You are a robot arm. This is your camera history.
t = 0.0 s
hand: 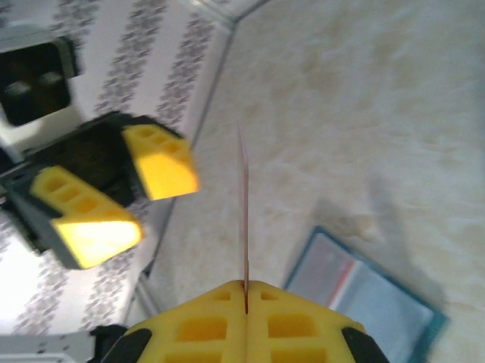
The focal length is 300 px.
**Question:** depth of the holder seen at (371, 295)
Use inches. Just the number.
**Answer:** 10.7

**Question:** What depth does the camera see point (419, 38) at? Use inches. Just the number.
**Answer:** 12.5

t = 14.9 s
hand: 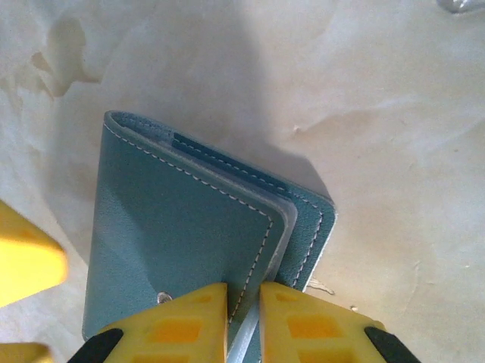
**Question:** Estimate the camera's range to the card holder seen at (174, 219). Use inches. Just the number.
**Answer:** 3.6

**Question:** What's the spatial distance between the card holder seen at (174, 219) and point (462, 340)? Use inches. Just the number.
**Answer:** 3.3

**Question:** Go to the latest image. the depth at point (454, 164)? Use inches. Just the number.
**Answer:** 2.6

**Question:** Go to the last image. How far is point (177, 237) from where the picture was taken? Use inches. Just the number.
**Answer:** 3.6

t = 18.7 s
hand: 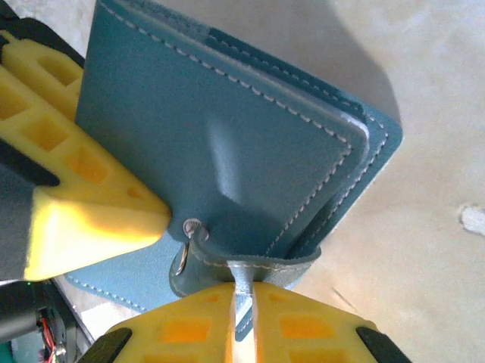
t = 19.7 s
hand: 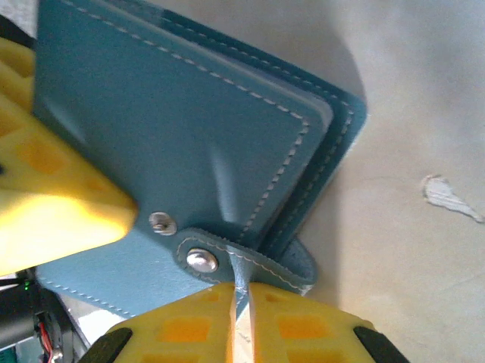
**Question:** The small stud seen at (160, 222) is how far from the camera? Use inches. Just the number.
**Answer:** 3.5

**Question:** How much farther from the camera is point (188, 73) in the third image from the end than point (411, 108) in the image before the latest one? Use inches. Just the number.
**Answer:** 0.8

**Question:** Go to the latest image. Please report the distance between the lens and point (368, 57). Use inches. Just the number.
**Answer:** 2.7

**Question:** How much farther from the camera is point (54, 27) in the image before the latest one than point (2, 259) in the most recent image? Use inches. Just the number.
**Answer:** 6.8

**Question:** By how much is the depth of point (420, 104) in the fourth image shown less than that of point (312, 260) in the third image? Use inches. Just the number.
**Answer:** 1.0

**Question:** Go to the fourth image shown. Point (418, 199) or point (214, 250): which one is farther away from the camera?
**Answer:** point (214, 250)

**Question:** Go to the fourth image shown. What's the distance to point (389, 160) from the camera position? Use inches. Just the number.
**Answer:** 2.7

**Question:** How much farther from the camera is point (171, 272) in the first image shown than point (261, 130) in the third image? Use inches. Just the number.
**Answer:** 22.7

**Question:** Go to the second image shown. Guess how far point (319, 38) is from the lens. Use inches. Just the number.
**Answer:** 2.9

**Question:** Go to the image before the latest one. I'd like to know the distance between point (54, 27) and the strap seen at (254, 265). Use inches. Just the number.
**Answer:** 10.9

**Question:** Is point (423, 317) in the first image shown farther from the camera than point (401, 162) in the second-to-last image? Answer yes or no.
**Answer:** Yes

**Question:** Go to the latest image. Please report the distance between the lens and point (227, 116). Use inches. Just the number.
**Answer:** 2.8

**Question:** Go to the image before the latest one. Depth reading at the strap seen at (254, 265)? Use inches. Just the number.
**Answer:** 3.3

